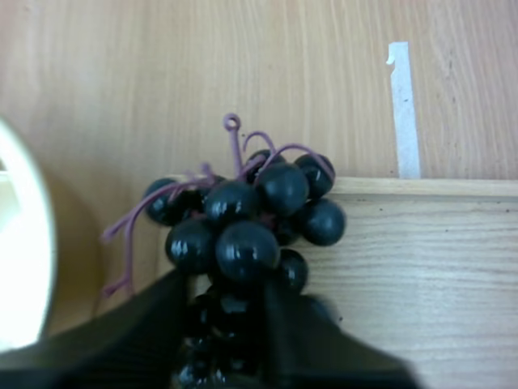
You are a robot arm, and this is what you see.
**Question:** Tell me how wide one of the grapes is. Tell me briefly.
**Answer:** Something like 20 millimeters.

